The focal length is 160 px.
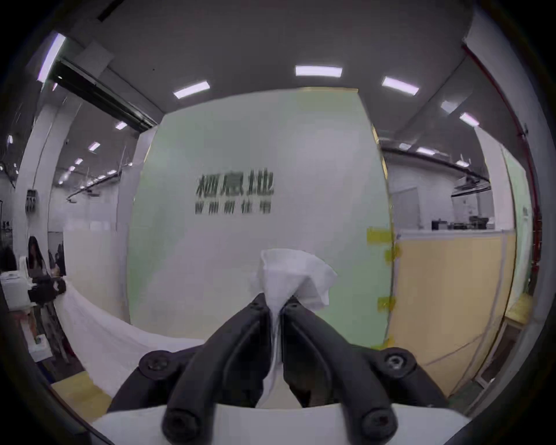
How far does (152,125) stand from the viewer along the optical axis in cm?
279.7

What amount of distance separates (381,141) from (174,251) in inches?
242.74

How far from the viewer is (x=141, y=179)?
0.655 m

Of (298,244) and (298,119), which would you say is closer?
(298,244)

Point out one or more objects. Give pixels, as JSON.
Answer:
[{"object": "tan partition", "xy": [445, 301]}]

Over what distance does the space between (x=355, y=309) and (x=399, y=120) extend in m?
6.630

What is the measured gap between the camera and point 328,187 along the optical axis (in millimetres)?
554

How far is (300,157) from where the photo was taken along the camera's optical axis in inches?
23.04

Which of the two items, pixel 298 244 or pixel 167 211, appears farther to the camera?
pixel 167 211

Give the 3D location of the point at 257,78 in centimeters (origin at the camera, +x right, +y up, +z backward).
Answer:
(-56.4, 384.7, -327.2)

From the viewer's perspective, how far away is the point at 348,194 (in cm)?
54.1

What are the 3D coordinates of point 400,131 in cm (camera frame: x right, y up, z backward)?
(472.4, 352.4, -453.9)

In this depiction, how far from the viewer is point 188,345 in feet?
1.608

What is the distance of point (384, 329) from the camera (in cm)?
43.3

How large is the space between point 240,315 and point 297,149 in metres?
0.618

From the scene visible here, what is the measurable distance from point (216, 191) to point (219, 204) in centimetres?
5.5

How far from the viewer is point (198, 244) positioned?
1.848ft
